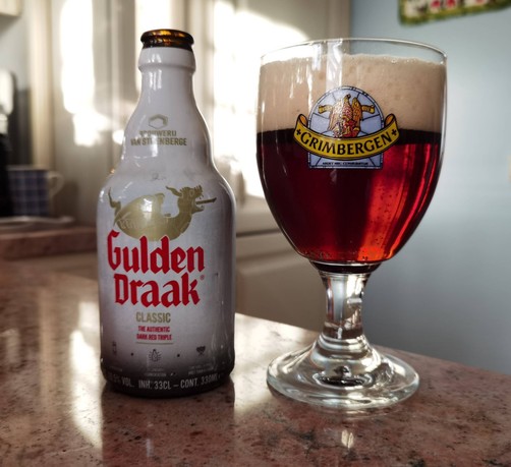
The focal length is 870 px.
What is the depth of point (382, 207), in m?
0.408
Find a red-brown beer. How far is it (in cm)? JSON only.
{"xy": [349, 196], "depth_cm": 40.4}
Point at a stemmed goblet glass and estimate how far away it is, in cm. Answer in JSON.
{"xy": [349, 191], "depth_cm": 40.3}
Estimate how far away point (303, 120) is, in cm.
40.7
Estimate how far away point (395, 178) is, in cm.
40.4
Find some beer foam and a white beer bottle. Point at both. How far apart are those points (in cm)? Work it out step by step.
Beer foam: at (363, 74), depth: about 39.9 cm
White beer bottle: at (167, 240), depth: about 38.9 cm
Offset across the image: about 11.7 cm
Depth offset = 39.9 - 38.9 = 1.0 cm
Distance = sqrt(offset across the image^2 + depth offset^2) = sqrt(11.7^2 + 1.0^2) = 11.7 cm
